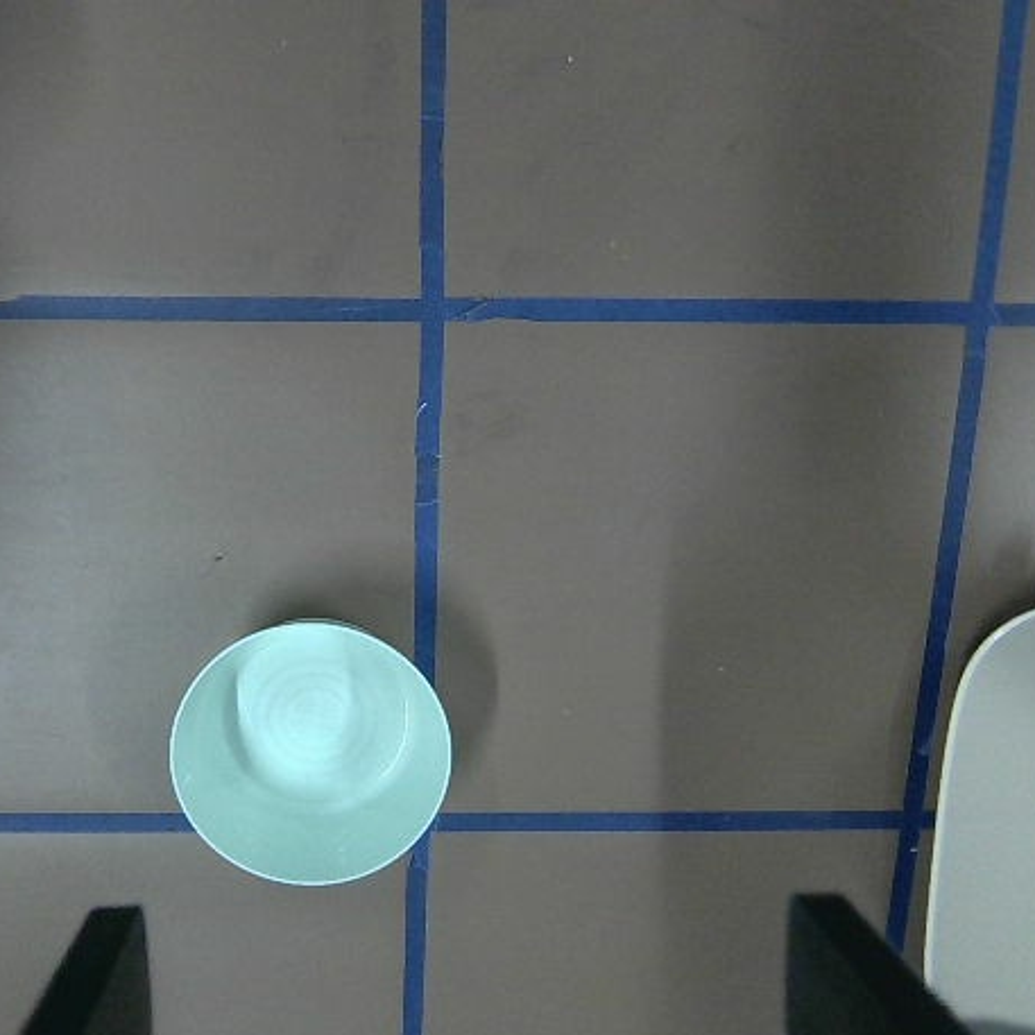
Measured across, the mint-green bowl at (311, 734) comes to 4.6 inches.
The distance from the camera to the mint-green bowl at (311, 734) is 19.0 inches.
